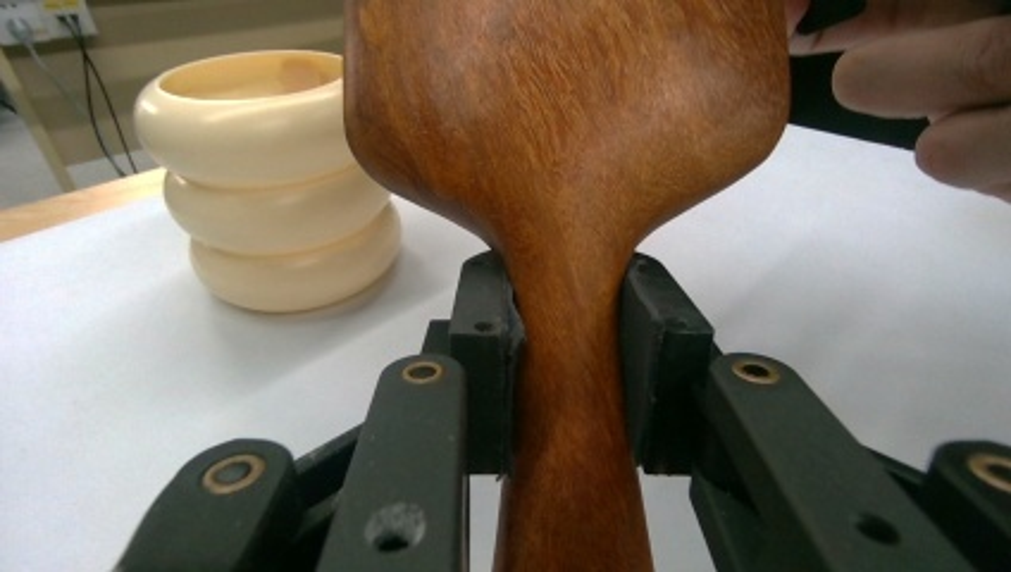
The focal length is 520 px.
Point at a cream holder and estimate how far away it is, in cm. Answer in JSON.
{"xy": [289, 220], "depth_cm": 21.6}
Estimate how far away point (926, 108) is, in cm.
12.8
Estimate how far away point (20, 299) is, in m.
0.259
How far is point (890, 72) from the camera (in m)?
0.129
